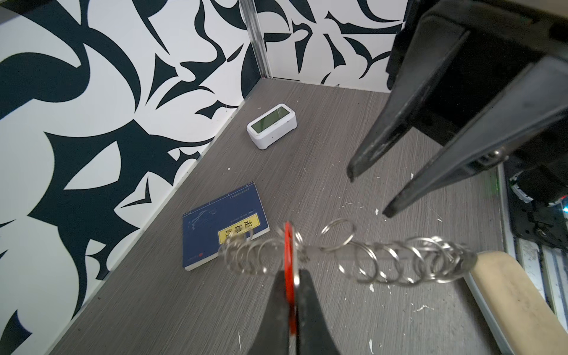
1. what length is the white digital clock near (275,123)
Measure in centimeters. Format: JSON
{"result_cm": 14.0}
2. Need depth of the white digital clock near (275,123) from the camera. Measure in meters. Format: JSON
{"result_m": 0.547}
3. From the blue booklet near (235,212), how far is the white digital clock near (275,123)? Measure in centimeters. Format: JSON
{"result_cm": 24.4}
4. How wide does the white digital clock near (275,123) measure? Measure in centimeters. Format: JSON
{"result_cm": 8.1}
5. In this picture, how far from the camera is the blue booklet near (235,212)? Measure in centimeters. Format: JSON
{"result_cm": 45.8}
